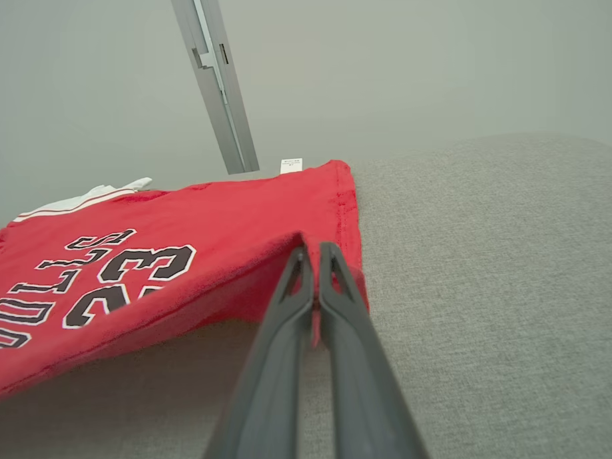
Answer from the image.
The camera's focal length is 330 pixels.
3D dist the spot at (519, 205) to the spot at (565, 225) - 1.5in
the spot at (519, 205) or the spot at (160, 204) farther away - The spot at (160, 204)
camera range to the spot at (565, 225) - 10.0in
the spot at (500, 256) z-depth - 9.3in
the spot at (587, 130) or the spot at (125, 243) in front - The spot at (125, 243)
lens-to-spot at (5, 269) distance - 11.8in
